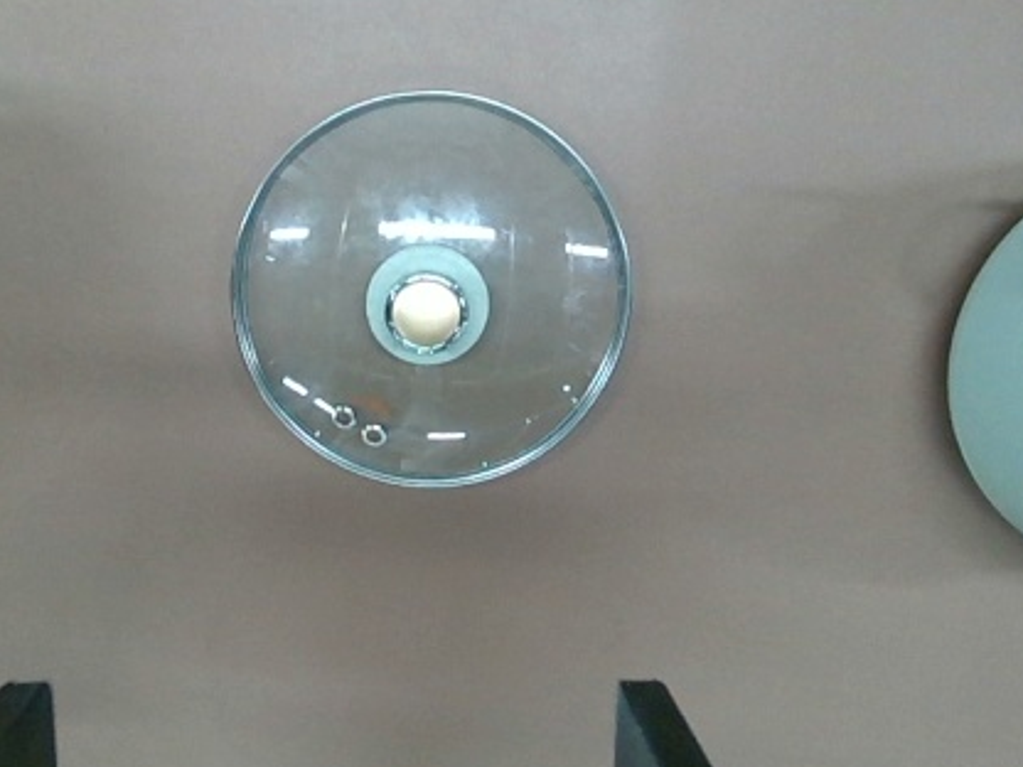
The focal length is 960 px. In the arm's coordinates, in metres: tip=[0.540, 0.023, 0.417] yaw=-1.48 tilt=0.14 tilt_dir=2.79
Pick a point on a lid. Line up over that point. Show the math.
Lid: at (431, 283)
Spot straight below the gripper: (419, 313)
Offset right in the image ≈ 0.006 m
Offset up in the image ≈ 0.014 m
Image right, in the arm's axes = (cos(yaw), sin(yaw)) = (cos(-1.48), sin(-1.48)) = (0.091, -0.996)
Image up, in the arm's axes = (-sin(yaw), cos(yaw)) = (0.996, 0.091)
Move = offset right · image right + offset up · image up = 0.006 · (0.091, -0.996) + 0.014 · (0.996, 0.091) = (0.014, -0.005) m
New position = tip + move = (0.540, 0.023) + (0.014, -0.005) = (0.554, 0.018) m
Distance to move = √(0.014² + (-0.005)²) = 0.015 m
Lined up to begin with (within 0.02 m)? 0.015 < 0.02, so yes
